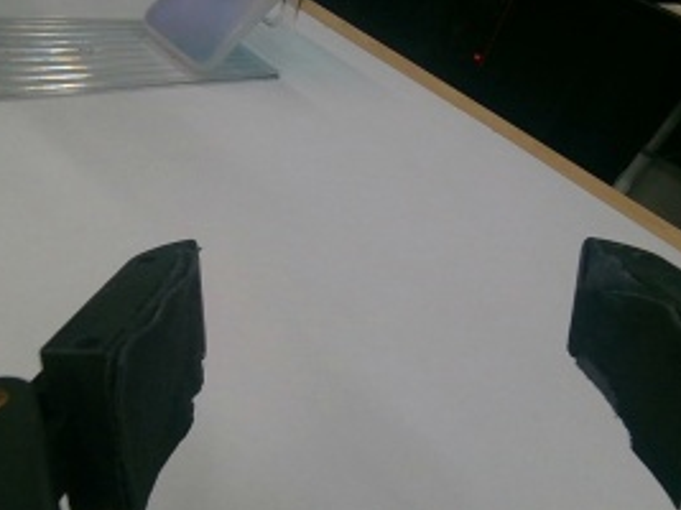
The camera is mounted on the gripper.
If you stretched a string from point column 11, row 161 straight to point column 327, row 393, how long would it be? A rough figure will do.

approximately 17 centimeters

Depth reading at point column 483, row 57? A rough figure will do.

approximately 180 centimeters

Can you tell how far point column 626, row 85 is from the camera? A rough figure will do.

approximately 150 centimeters

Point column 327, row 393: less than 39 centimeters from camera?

yes

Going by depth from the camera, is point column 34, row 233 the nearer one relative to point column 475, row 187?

yes

